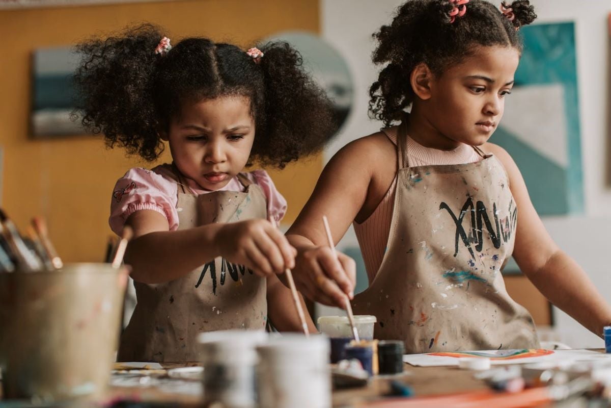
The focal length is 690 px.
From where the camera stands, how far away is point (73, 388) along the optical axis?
0.69 m

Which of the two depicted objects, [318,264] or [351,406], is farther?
[318,264]

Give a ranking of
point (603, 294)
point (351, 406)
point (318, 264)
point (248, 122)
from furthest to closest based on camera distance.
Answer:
1. point (603, 294)
2. point (248, 122)
3. point (318, 264)
4. point (351, 406)

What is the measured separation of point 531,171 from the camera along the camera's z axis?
3254mm

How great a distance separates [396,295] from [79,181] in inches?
106

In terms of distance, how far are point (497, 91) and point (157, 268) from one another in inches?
29.0

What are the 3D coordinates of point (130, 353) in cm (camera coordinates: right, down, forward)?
(-34, 29, 134)

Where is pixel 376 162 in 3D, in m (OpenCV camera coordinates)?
(0.14, -0.08, 1.40)

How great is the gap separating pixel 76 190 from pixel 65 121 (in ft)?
1.22

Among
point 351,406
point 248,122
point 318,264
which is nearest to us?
point 351,406

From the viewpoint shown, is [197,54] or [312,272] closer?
[312,272]

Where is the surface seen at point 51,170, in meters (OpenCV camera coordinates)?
(-1.36, -0.18, 3.66)

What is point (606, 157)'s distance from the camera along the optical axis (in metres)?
3.24

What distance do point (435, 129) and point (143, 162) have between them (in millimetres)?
731

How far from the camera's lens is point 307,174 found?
11.3ft

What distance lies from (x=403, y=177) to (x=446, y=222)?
13 centimetres

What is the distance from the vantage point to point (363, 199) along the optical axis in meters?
1.39

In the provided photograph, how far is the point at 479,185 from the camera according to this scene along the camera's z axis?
1.41 meters

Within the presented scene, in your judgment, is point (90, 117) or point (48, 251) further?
point (90, 117)

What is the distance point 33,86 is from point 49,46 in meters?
0.23

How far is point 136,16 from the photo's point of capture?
3.65 m

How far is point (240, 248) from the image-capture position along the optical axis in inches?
35.8

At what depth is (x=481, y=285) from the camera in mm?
1371
